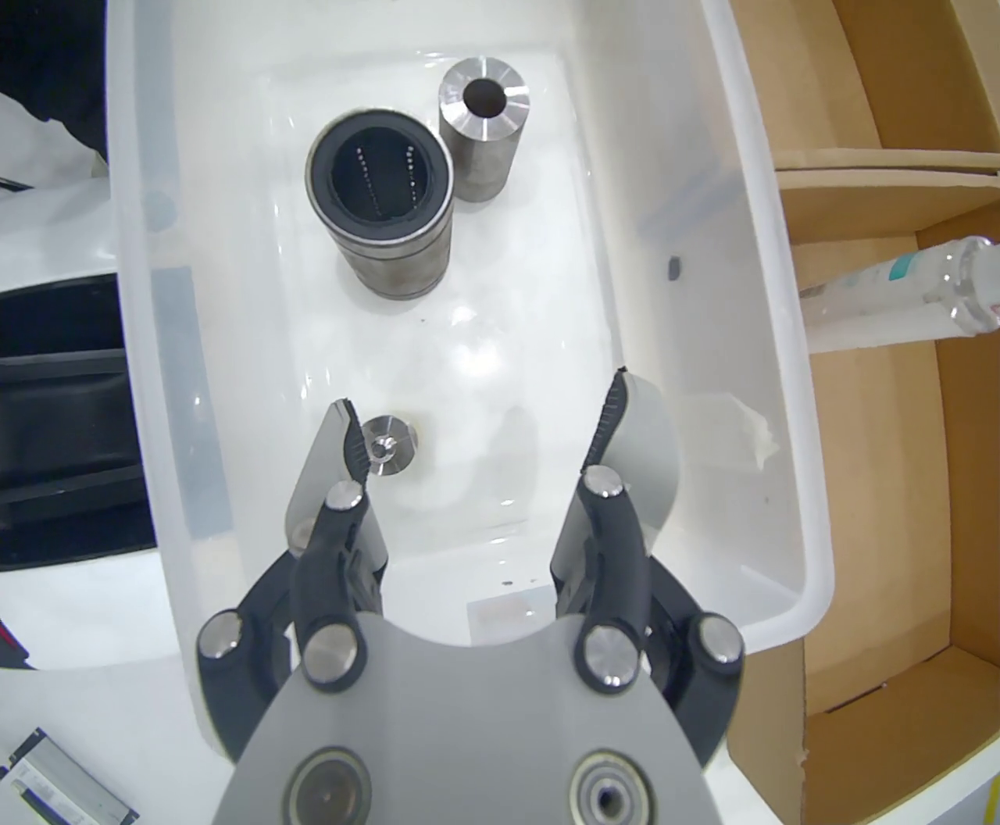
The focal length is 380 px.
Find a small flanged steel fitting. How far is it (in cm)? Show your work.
Location: (388, 448)
Endpoints: (386, 415), (397, 472)
Span in pixels = sqrt((397 - 386)^2 + (472 - 415)^2) = 58 px
True span: about 2.8 cm
Distance = focal length * true span / span in pixels = 380 * 2.8 / 58 = 18.3 cm
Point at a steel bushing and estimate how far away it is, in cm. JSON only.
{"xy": [482, 129], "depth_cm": 15.0}
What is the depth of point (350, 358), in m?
0.194
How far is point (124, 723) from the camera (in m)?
0.390
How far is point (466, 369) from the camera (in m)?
0.201
